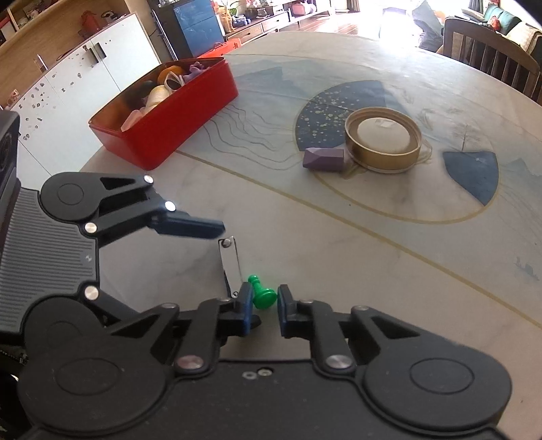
Figure out whether the point at (x=432, y=97) or the point at (x=144, y=41) is nearer the camera.
the point at (x=432, y=97)
The point at (x=419, y=108) and the point at (x=356, y=31): which is further from the camera?
the point at (x=356, y=31)
Distance of the point at (x=176, y=162) from the lens?
27.6 centimeters
How much distance separates the camera from the point at (x=149, y=192)?
16.5 centimeters
Need depth of the point at (x=249, y=133) from the camera.
27.2 centimeters
how far away is the point at (x=176, y=162) from the point at (x=432, y=97)
34.6 centimeters
